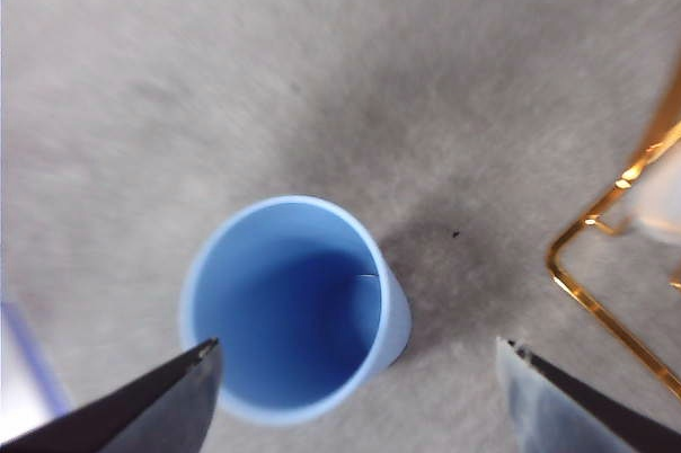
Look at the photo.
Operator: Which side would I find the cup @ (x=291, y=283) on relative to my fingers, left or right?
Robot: left
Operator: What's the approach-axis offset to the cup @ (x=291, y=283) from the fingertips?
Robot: 12.1 centimetres
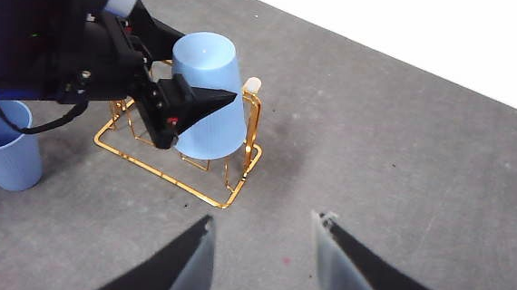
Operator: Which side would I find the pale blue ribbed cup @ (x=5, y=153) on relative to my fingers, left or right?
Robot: left
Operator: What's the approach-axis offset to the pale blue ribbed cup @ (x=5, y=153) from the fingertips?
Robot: 31.4 centimetres
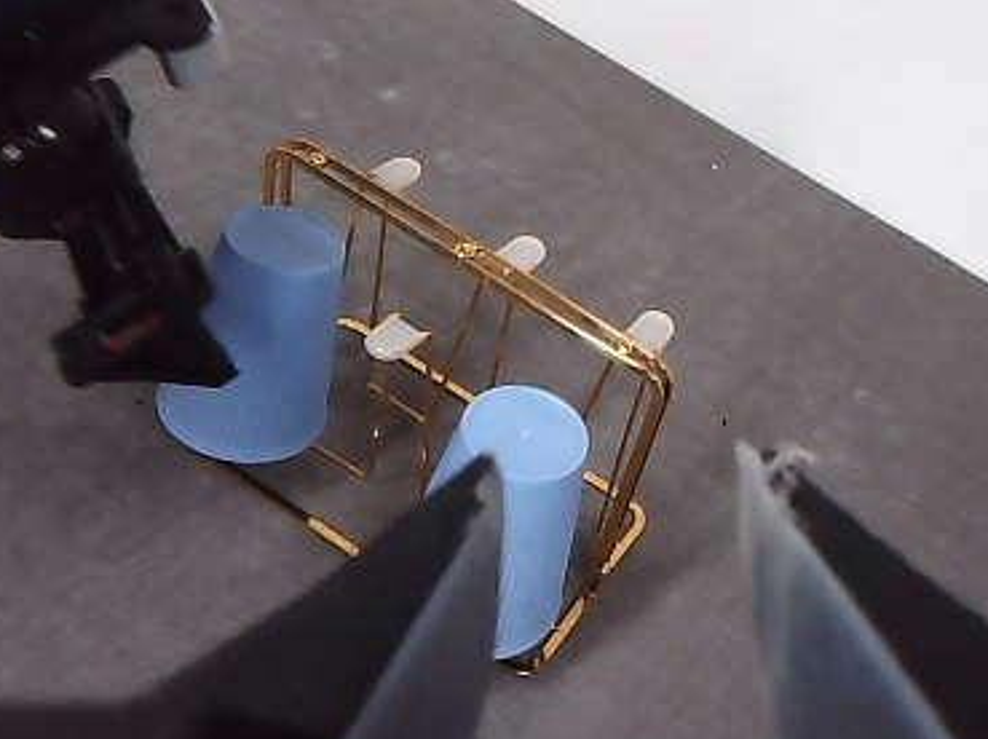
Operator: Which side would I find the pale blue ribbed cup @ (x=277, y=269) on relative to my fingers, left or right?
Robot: left
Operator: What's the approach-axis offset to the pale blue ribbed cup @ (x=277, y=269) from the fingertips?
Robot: 36.4 centimetres
